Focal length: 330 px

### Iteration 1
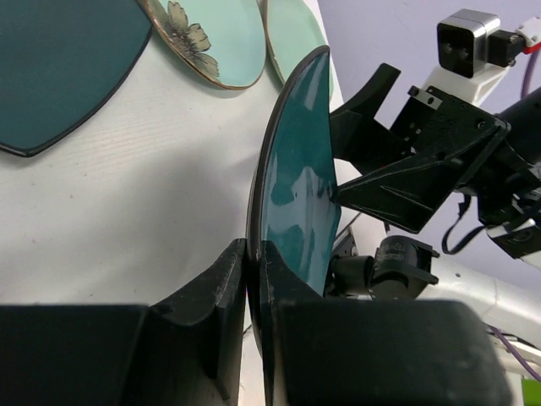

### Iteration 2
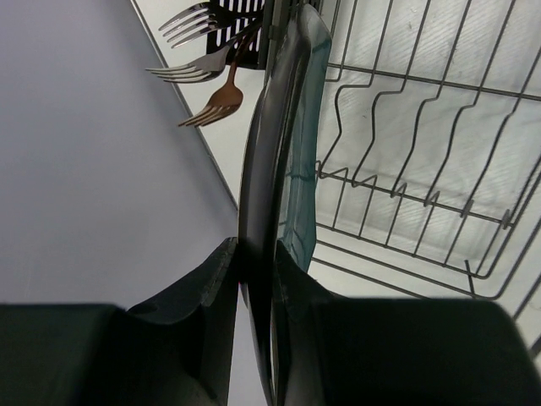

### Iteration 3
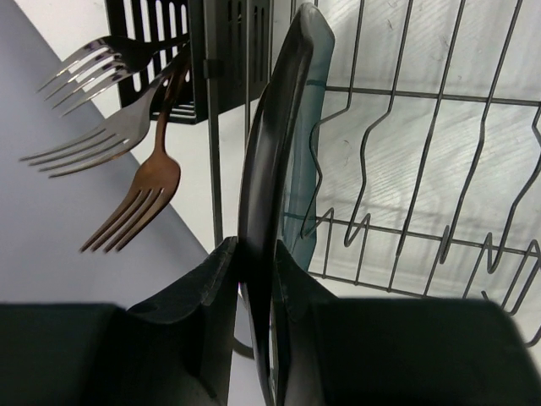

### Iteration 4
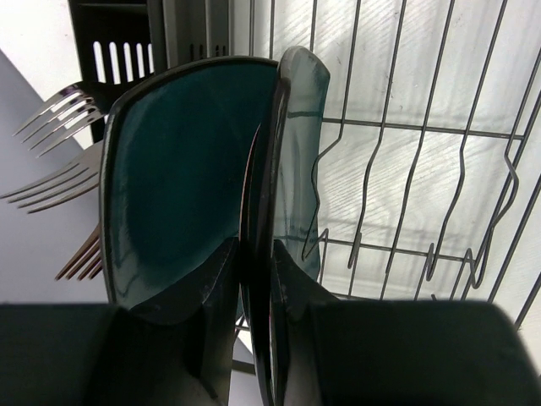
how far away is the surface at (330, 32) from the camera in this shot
~25.3 cm
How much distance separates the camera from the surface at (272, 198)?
~12.1 cm
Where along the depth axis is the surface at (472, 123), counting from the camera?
~26.0 cm
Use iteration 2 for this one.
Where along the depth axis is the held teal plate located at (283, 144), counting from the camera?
~11.0 cm
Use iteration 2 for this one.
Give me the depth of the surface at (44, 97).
~30.2 cm
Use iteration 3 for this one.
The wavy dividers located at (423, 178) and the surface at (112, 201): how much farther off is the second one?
~7.1 cm
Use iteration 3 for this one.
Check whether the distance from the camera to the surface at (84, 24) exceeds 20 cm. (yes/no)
Yes
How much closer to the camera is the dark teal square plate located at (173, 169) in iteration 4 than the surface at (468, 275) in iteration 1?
28.5 cm
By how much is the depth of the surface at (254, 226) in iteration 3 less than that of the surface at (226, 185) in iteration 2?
34.4 cm
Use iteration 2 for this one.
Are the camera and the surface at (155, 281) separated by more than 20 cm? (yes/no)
Yes
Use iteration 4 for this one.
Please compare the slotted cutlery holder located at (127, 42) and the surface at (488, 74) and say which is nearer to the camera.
The slotted cutlery holder located at (127, 42)
